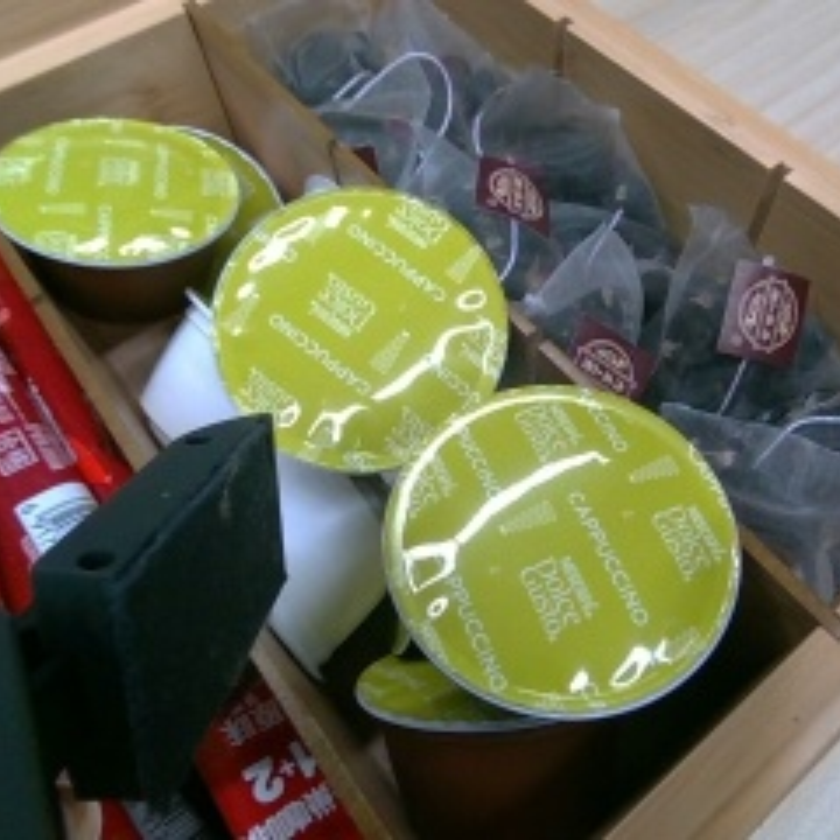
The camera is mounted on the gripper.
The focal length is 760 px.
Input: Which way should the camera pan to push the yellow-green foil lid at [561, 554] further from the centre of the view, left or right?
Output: left
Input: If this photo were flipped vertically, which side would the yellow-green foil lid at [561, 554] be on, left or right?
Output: right
